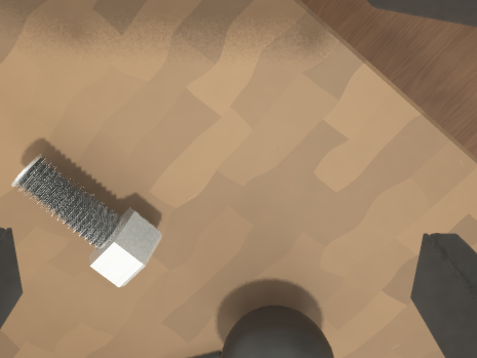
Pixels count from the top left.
<question>whats the distance gripper tips -> the bolt at (93,221)
A rough figure will do. Say it as you would aloud.</question>
<answer>thirteen centimetres</answer>
